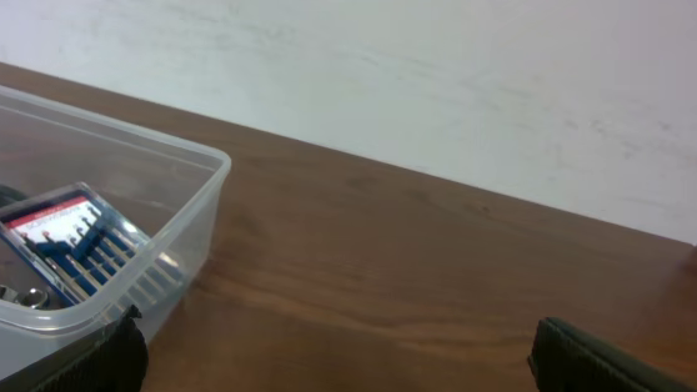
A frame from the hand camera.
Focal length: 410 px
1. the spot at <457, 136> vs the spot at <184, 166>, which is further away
spot at <457, 136>
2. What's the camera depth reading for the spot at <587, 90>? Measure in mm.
546
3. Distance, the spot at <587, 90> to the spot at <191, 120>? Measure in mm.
551
